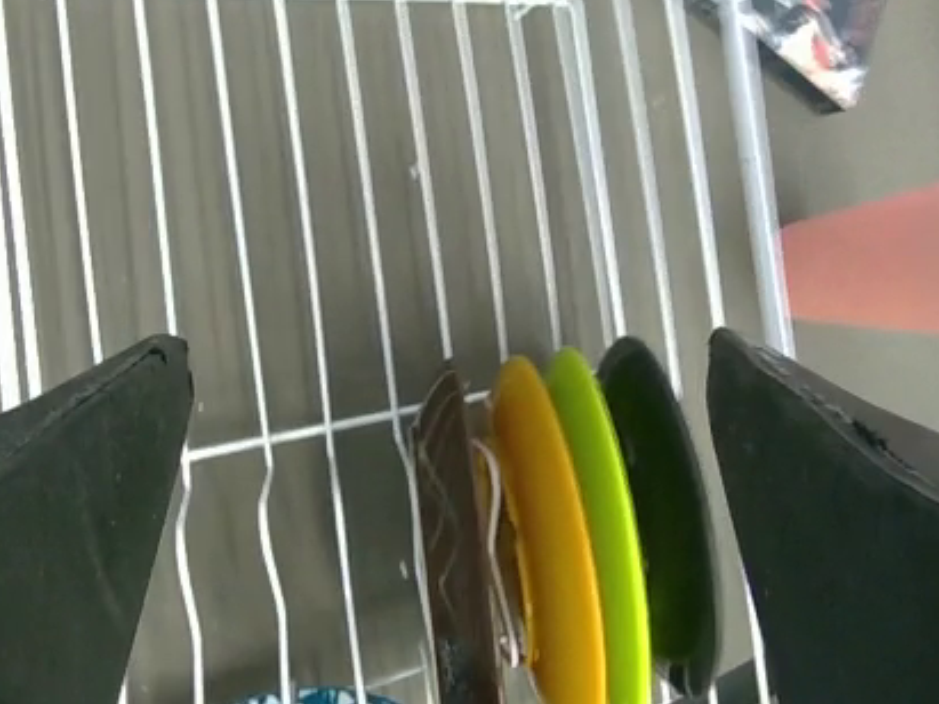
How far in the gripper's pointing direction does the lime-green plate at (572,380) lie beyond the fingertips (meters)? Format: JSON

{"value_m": 0.10}

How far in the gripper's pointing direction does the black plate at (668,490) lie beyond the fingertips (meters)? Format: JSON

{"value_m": 0.06}

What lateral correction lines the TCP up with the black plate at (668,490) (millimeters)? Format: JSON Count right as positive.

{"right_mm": 84}

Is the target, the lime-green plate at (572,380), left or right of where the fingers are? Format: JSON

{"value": "right"}

